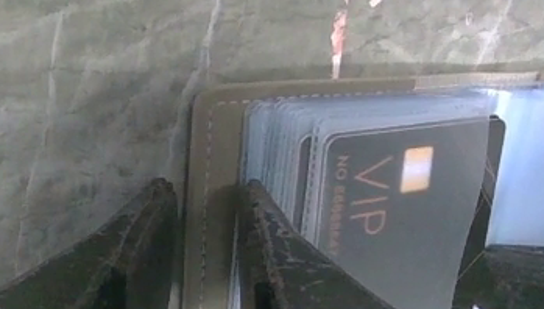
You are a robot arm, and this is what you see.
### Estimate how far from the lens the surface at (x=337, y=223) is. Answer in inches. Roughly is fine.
The surface at (x=337, y=223) sits about 7 inches away.

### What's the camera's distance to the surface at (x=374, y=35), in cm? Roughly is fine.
Maybe 17 centimeters.

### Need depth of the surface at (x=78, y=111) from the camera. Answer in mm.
It's about 136 millimeters away.

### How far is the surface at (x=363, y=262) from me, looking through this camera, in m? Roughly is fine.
0.17 meters from the camera.

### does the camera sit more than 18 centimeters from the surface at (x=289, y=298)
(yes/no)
no

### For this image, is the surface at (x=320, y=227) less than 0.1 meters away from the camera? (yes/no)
no

